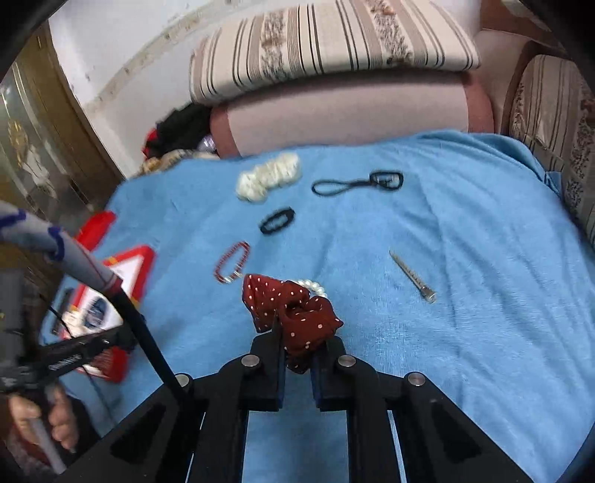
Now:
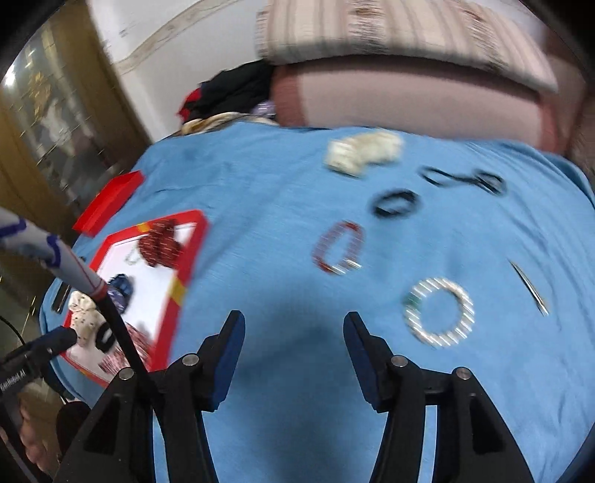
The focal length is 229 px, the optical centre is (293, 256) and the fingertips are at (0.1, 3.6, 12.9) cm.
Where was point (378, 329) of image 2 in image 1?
[245, 323]
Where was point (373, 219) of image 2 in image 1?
[260, 237]
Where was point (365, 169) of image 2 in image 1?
[266, 194]
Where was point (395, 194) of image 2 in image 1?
[279, 213]
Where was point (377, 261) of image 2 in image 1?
[254, 270]
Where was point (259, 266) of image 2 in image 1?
[181, 282]
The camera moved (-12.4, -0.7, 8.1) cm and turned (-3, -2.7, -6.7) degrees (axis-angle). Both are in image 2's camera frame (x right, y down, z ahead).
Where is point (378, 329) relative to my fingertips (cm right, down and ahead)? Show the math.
Match in image 1: (245, 323)
Lens distortion: too large to triangulate
Estimated depth ≈ 18.2 cm
Right of the camera ≈ 7.3 cm
Down from the camera ≈ 6.3 cm
Offset = (right, down, depth) − fingertips = (7.3, 6.3, 18.2) − (0.1, 3.6, 12.9) = (7.2, 2.7, 5.3) cm
Is that point where the fingertips would close? no
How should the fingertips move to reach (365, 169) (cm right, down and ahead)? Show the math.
Match in image 1: (266, 194)
Lens distortion: too large to triangulate
Estimated depth ≈ 30.9 cm
Right of the camera ≈ 10.6 cm
Down from the camera ≈ -12.8 cm
Offset = (right, down, depth) − fingertips = (10.6, -12.8, 30.9) − (0.1, 3.6, 12.9) = (10.5, -16.4, 18.0) cm
Is that point where the fingertips would close? no
